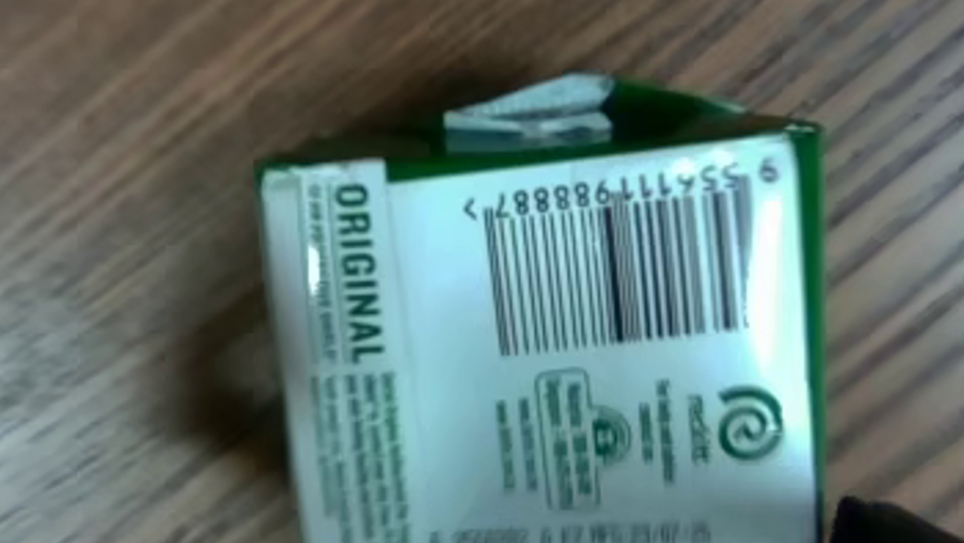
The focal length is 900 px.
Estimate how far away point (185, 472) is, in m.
0.122
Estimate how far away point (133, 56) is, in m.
0.114
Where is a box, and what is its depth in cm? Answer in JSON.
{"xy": [543, 254], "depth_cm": 8.3}
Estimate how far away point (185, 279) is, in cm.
11.8
